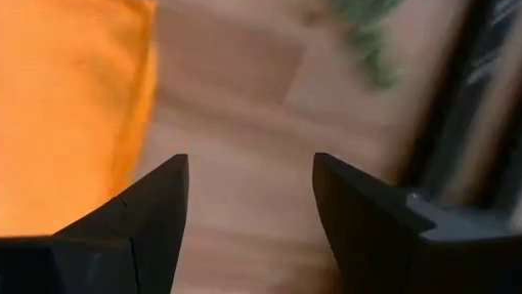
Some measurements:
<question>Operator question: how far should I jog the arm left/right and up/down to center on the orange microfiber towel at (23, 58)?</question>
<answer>Left by 0.11m / up by 0.02m.</answer>
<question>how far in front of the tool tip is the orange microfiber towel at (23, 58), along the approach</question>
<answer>0.07m.</answer>
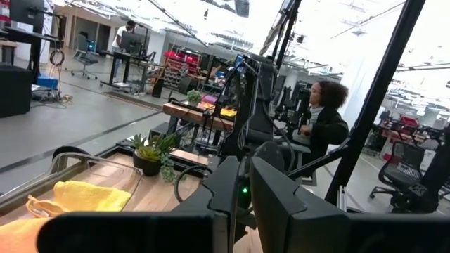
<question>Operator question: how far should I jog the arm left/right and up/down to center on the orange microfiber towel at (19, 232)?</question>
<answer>Left by 0.30m / down by 0.19m.</answer>
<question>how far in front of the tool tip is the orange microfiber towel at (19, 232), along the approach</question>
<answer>0.15m.</answer>
